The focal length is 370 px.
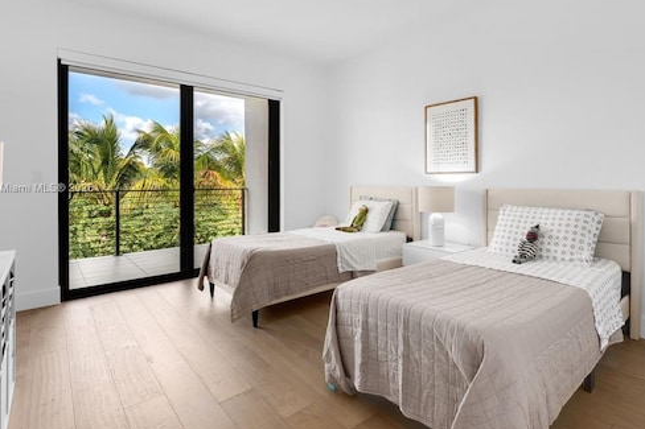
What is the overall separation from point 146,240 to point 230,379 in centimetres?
268

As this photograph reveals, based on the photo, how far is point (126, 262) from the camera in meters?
4.44

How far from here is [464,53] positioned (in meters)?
3.40

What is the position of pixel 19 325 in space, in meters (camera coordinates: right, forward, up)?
(-2.35, 3.13, -0.85)

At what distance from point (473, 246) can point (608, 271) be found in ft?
4.14

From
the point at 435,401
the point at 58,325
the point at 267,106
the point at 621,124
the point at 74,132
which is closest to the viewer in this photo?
the point at 435,401

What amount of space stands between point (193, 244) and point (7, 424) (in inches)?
100

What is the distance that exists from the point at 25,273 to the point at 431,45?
14.3 ft

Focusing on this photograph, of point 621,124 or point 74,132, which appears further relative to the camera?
point 74,132

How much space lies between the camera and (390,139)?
4.28 m

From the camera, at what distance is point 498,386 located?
1.31 m

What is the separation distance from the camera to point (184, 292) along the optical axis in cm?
389

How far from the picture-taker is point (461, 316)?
1543 mm

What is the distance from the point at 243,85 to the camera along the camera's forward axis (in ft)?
14.7

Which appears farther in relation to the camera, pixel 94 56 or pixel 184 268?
pixel 184 268

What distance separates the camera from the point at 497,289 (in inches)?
75.7

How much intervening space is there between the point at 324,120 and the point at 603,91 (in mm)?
3422

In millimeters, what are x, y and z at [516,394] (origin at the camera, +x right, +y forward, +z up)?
(691, 1309, -633)

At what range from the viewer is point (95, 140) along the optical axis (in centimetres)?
388

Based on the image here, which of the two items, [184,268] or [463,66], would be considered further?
[184,268]

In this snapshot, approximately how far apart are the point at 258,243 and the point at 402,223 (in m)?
1.67

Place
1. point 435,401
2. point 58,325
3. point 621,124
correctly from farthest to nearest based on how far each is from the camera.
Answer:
point 58,325
point 621,124
point 435,401

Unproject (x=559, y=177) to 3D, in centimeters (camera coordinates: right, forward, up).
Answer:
(193, 284, 30)
